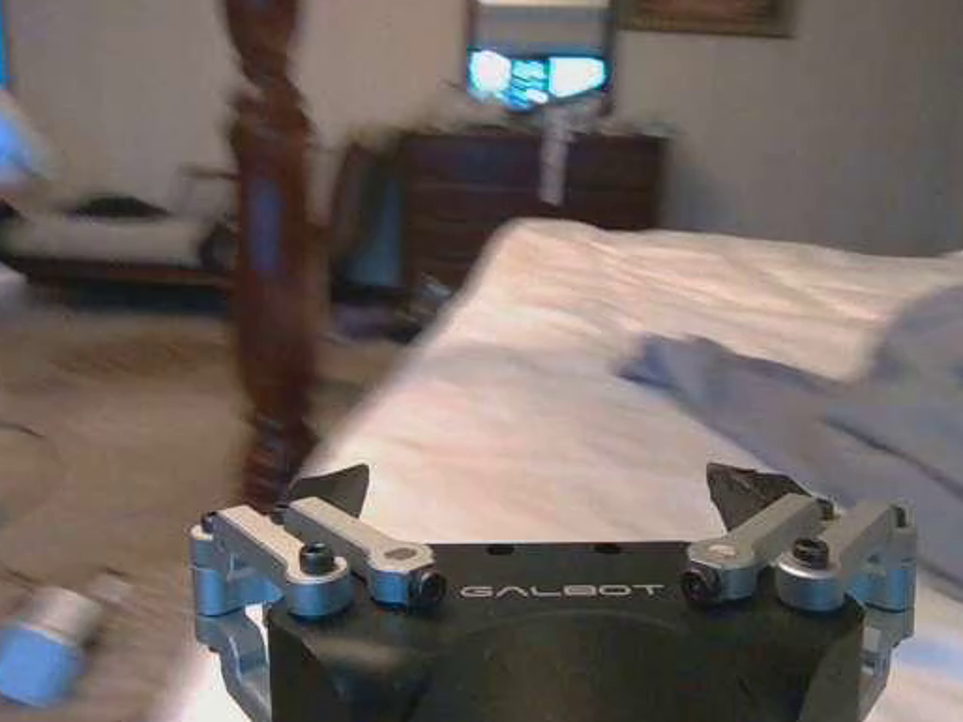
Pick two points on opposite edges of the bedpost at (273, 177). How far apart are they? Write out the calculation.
Physical size: about 6.2 cm
Opposite edges: (239, 179), (304, 176)
Apparent size = sqrt((304 - 239)^2 + (179 - 176)^2) = 65 px
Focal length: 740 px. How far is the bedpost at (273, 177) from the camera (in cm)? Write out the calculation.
Depth = focal length * physical size / apparent size = 740 * 6.2 / 65 = 70.6 cm
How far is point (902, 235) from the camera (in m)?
3.609
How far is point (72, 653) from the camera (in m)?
1.074
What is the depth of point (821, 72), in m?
3.489
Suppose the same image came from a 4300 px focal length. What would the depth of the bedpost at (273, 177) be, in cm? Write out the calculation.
Depth = focal length * physical size / apparent size = 4300 * 6.2 / 65 = 410.2 cm
